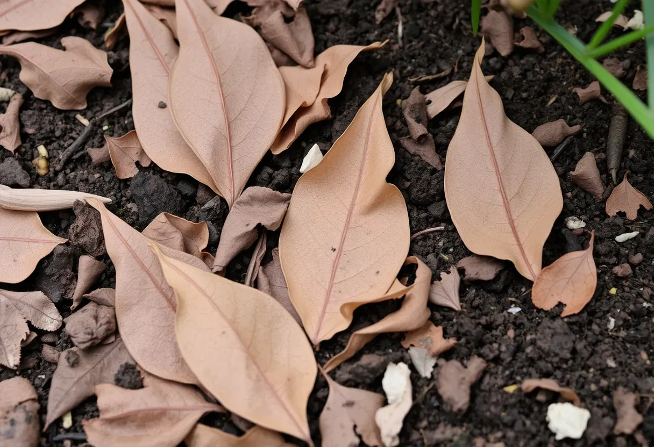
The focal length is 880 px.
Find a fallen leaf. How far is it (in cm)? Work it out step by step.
Pixel: (346, 226)
Edge pixels: (317, 342), (385, 76)
Size in pixels = √((385 − 317)² + (342 − 76)²) = 275 px
True size ≈ 9.7 cm
Depth = focal length × true size ÷ size in pixels = 880 × 9.7 ÷ 275 = 31.0 cm
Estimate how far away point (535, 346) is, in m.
0.29
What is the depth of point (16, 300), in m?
0.32
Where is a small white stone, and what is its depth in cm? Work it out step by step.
Pixel: (567, 420)
Edge pixels: (547, 415), (587, 425)
Size in pixels = √((587 − 547)² + (425 − 415)²) = 41 px
True size ≈ 1.3 cm
Depth = focal length × true size ÷ size in pixels = 880 × 1.3 ÷ 41 = 27.9 cm
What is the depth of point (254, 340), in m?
0.29
